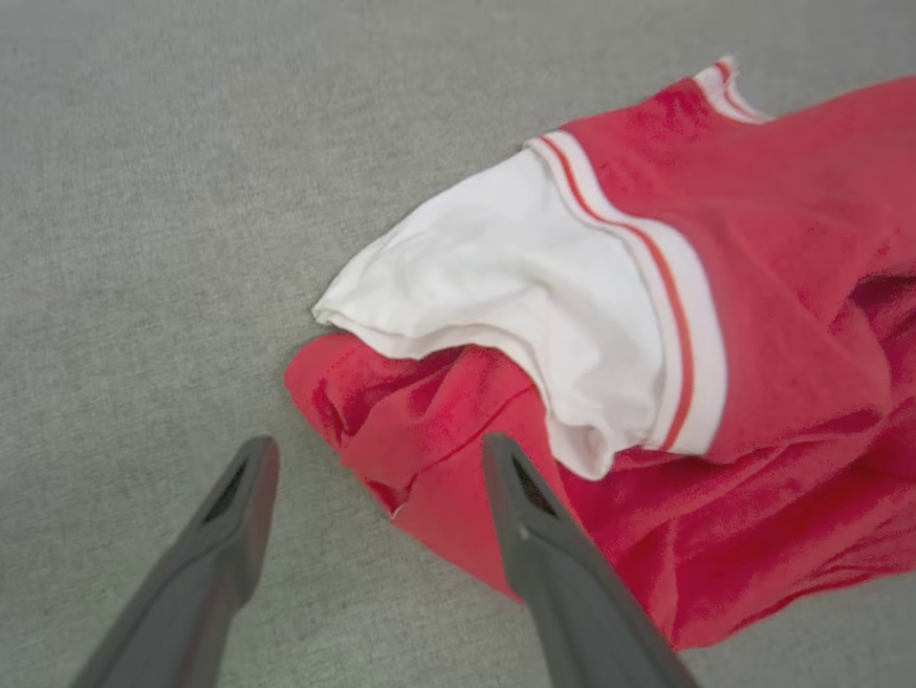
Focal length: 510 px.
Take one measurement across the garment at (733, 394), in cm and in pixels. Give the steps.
True span ~ 20.3 cm
Endpoints: (627, 107), (807, 595)
Span in the image = sqrt((807 - 627)**2 + (595 - 107)**2) = 520 px
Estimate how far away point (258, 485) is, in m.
0.090
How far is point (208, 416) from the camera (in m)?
0.180
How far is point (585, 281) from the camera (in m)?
0.149
